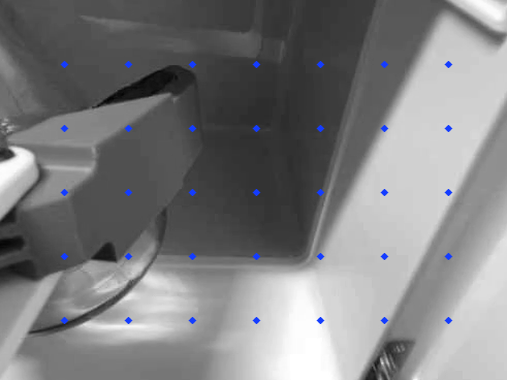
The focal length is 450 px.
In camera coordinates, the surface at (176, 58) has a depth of 30 cm.
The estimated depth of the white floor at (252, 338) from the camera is 21 cm.
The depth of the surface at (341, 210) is 20 cm.
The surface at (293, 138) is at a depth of 29 cm.
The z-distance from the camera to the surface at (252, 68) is 31 cm.
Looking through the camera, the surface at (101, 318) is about 21 cm away.
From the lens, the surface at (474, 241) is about 13 cm away.
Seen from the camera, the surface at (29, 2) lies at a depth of 27 cm.
